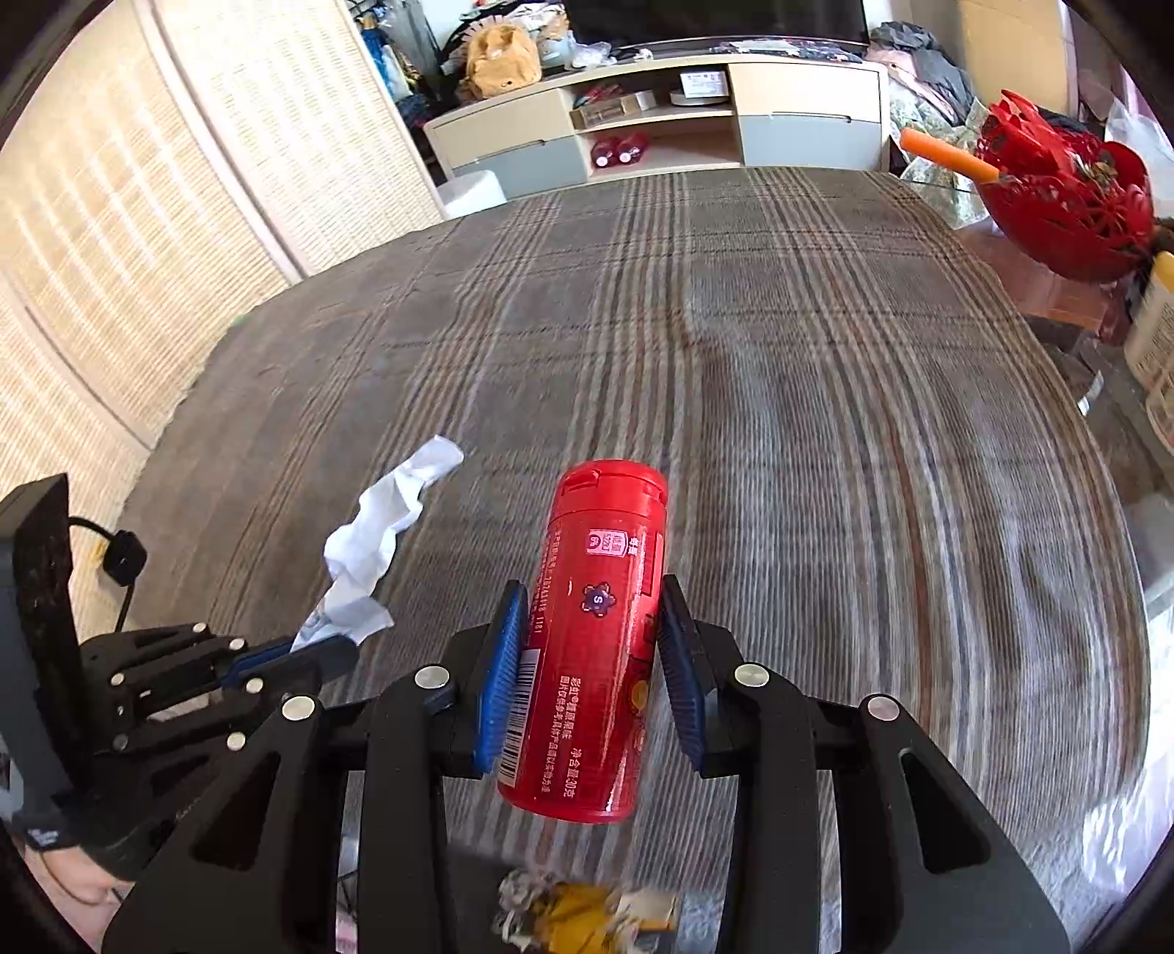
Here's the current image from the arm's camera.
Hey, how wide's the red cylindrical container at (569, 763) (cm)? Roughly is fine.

It's about 3cm across.

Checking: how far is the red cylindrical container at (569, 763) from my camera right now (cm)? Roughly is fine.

Approximately 8cm.

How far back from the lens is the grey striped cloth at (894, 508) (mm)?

Close to 147mm.

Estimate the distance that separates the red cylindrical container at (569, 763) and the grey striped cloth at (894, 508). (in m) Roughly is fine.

Around 0.15m, point to point.

